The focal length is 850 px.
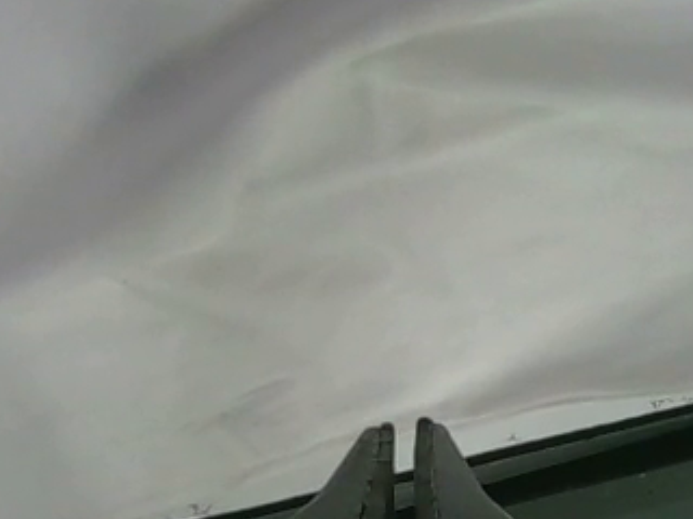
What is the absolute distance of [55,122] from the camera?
164 mm

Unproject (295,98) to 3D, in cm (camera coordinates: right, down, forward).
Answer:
(-1.0, -3.1, 17.1)

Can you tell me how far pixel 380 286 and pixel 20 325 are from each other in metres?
0.084

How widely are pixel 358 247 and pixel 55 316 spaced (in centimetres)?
7.1

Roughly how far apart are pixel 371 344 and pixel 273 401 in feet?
0.107

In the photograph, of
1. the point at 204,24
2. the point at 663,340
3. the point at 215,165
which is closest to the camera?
the point at 204,24

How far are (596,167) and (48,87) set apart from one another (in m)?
0.121

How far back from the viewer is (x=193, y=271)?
19.7 centimetres

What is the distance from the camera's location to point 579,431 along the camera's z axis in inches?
11.41

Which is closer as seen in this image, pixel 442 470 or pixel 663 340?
pixel 442 470

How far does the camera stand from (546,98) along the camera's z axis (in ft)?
0.605

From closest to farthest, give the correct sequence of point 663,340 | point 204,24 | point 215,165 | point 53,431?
1. point 204,24
2. point 215,165
3. point 53,431
4. point 663,340

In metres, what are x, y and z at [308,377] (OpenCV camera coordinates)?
(-0.010, 0.033, 0.232)

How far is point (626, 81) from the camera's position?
0.186m

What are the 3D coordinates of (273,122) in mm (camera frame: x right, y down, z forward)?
(-14, -27, 174)

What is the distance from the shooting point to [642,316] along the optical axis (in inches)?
9.77

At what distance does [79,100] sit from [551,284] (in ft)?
0.422

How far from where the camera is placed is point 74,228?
18.1 centimetres

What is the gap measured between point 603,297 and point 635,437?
9.6cm

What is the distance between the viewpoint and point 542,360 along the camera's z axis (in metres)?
0.252

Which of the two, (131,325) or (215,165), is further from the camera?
(131,325)

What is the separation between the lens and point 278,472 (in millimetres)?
262

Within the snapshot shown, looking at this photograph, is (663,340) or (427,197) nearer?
(427,197)
